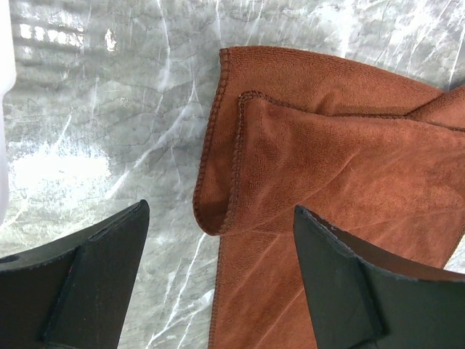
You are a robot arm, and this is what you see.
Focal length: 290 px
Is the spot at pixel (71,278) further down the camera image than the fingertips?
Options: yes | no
yes
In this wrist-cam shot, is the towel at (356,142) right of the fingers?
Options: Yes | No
Yes
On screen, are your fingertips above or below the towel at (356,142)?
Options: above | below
below
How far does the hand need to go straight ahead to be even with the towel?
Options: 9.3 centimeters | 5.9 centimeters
5.9 centimeters
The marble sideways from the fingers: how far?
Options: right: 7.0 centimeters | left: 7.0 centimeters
left: 7.0 centimeters
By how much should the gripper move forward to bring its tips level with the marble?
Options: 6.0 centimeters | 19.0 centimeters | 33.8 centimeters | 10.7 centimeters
6.0 centimeters
